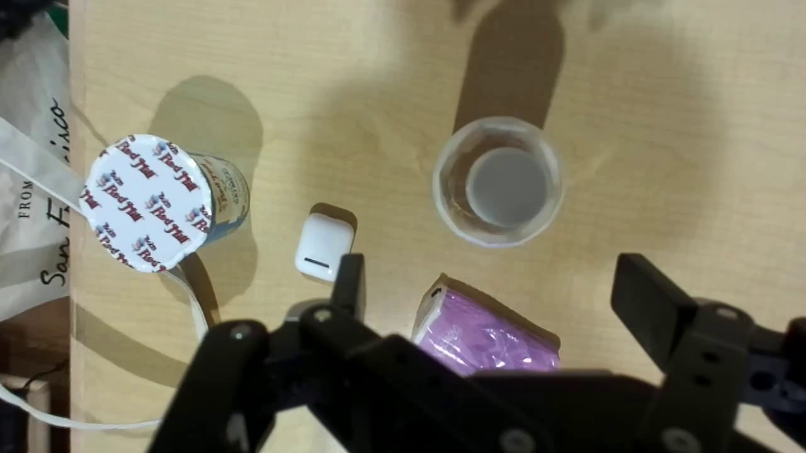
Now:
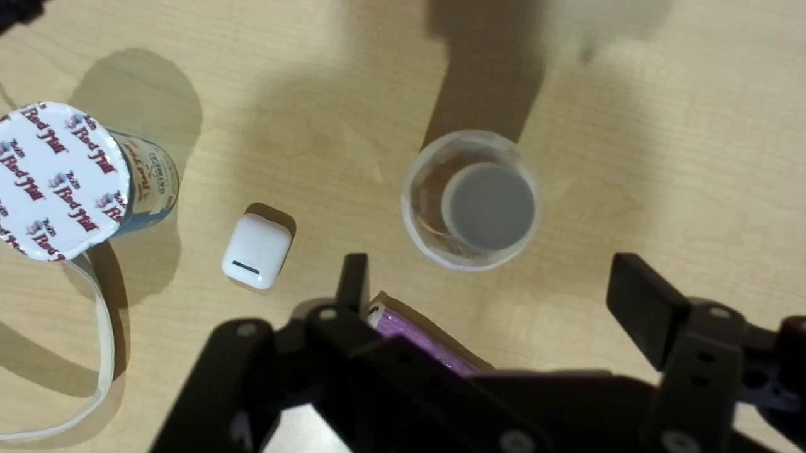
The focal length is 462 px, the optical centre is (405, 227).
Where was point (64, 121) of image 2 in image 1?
[151, 150]
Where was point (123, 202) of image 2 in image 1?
[208, 215]
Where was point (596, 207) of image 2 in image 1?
[647, 171]
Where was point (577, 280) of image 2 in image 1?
[633, 245]
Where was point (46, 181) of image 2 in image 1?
[143, 203]
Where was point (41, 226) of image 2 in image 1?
[144, 243]
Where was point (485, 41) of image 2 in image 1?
[517, 21]
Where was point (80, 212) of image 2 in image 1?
[174, 227]
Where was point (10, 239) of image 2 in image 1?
[120, 256]
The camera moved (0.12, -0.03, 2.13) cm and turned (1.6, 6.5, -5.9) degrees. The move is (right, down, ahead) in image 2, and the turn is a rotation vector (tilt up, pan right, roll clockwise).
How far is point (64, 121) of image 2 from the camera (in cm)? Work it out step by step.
In image 1: (151, 150)
Lens distortion: small
With the camera's turn undone = (151, 150) rotated by (-1.6, -6.5, 5.9) degrees = (89, 128)
Parallax in x = 89 - 64 = 25 px
Pixels from centre = 89 - 405 = -316 px
Depth = (focal length * move right - pixels from centre * move ahead) / parallax = (462 * 0.12 - (-316) * 2.13) / 25 = (55.44 - (-673.08)) / 25 = 728.52 / 25 = 29.1 cm
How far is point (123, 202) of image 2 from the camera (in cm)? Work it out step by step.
In image 1: (208, 215)
Lens distortion: small
With the camera's turn undone = (208, 215) rotated by (-1.6, -6.5, 5.9) degrees = (145, 203)
Parallax in x = 145 - 123 = 22 px
Pixels from centre = 145 - 405 = -260 px
Depth = (focal length * move right - pixels from centre * move ahead) / parallax = (462 * 0.12 - (-260) * 2.13) / 22 = (55.44 - (-553.8)) / 22 = 609.24 / 22 = 27.7 cm
